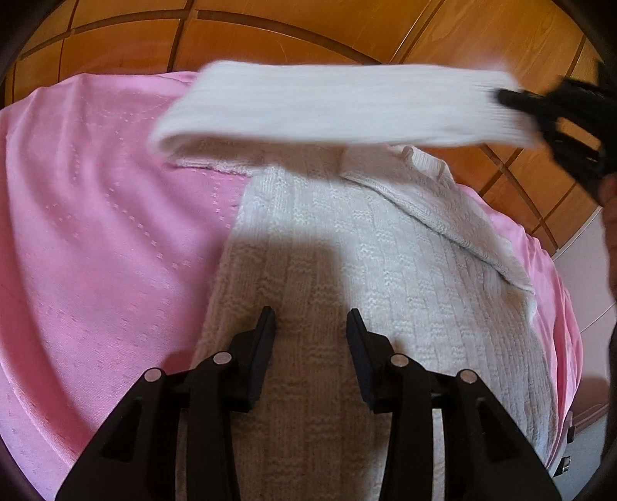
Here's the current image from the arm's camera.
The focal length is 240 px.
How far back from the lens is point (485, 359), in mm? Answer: Roughly 134 mm
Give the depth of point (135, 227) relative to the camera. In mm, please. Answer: Roughly 114 mm
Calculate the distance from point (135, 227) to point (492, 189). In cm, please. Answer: Roughly 72.5 cm
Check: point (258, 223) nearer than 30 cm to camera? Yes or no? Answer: Yes
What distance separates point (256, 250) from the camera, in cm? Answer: Roughly 13.3 cm
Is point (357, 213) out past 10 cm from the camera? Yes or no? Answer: Yes
